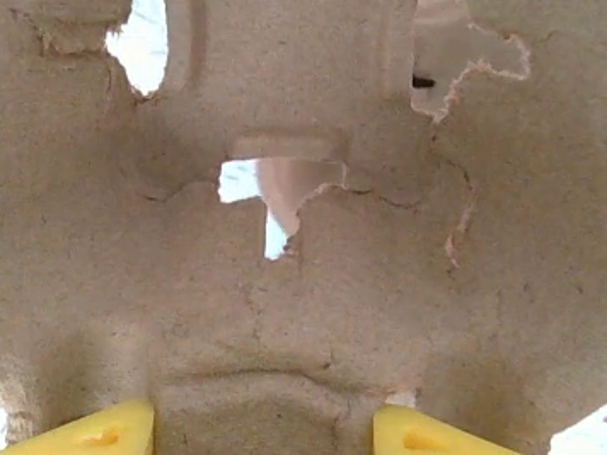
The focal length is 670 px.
Straight-line distance, point (468, 450) to the cardboard cup carrier seen at (275, 74): 0.052 metres.
Looking through the camera, the cardboard cup carrier seen at (275, 74) is about 0.088 metres away.
Seen from the camera, point (500, 396) lies at a depth of 0.089 metres.
In camera coordinates, point (152, 140) has a depth of 0.092 metres.
